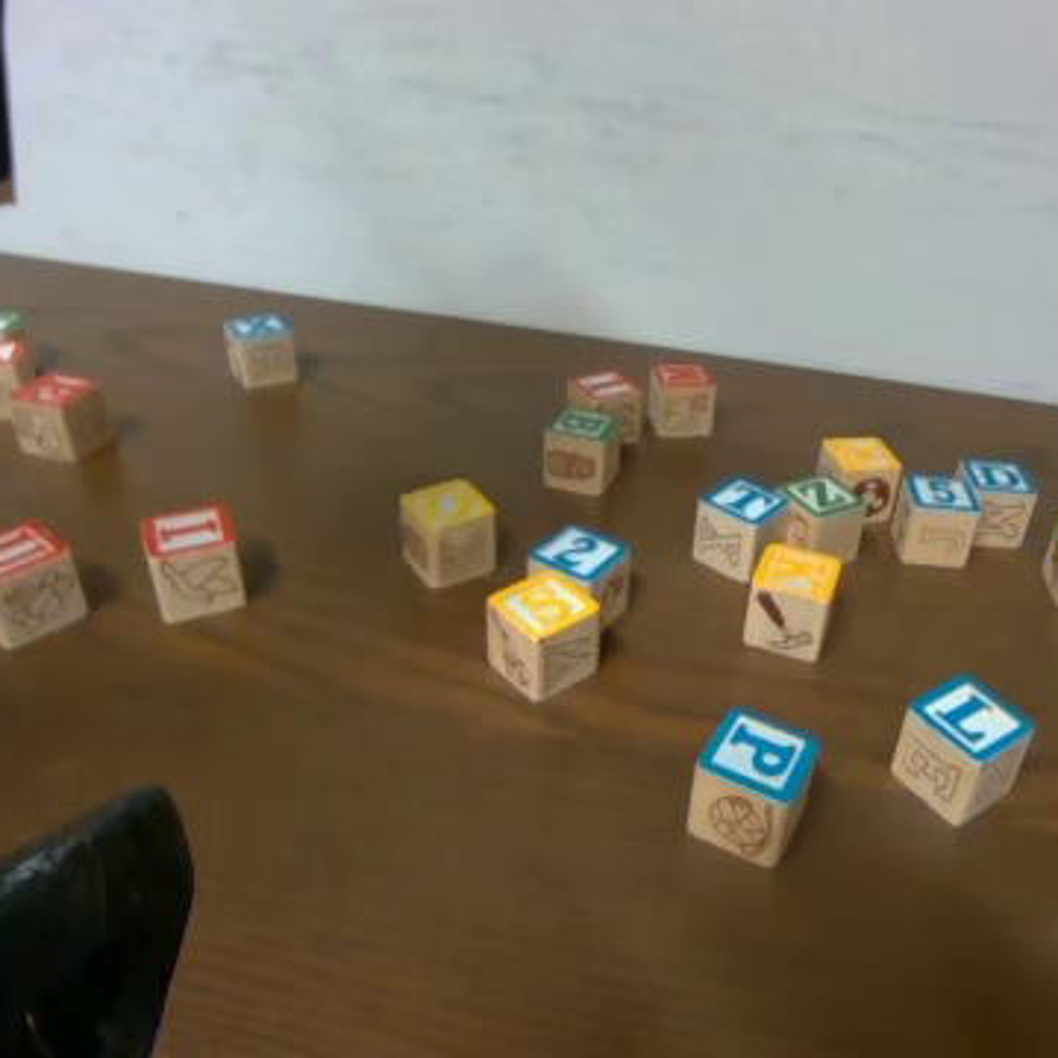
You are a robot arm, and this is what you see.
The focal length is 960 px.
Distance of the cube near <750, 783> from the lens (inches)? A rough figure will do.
Roughly 11 in from the viewpoint.
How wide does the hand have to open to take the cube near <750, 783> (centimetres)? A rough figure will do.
3 cm wide.
